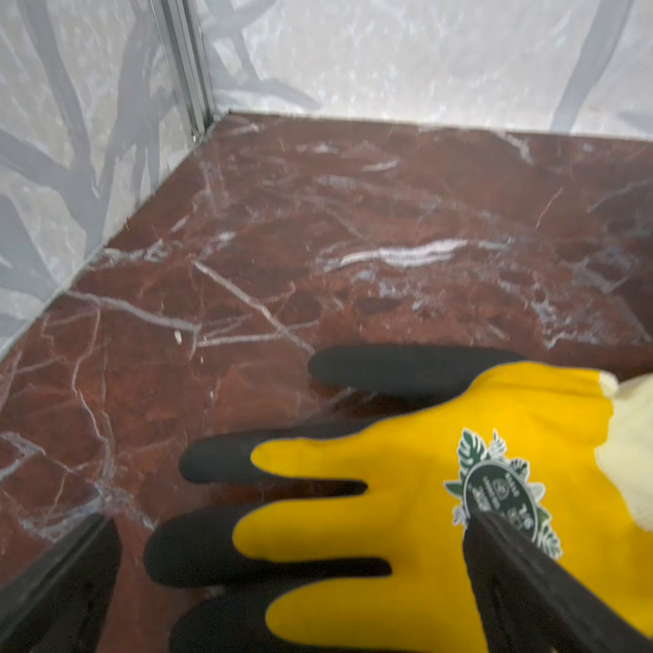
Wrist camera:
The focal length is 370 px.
What's the left-right separation from the fingertips to the yellow glove near (419, 509)? Report lengths in cm.
Answer:
4.5 cm right
Forward distance along the gripper's axis, fingertips to the yellow glove near (419, 509)? Report lengths in cm.
Answer:
2.4 cm
